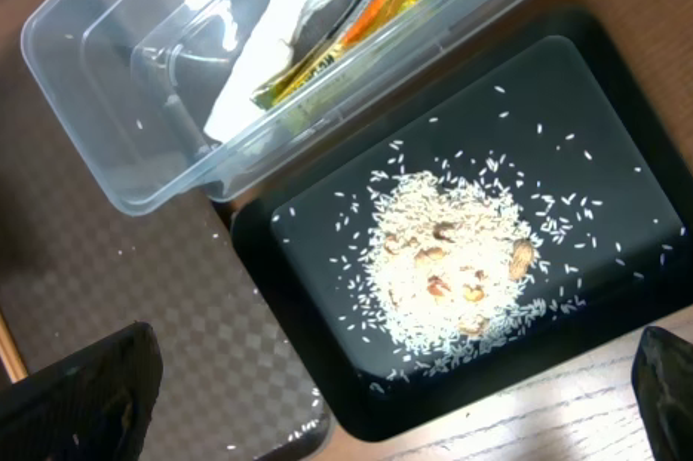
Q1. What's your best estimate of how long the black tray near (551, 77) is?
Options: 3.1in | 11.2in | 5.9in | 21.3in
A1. 11.2in

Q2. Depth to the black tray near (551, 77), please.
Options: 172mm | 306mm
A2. 306mm

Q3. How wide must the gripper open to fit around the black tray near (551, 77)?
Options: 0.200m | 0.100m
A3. 0.200m

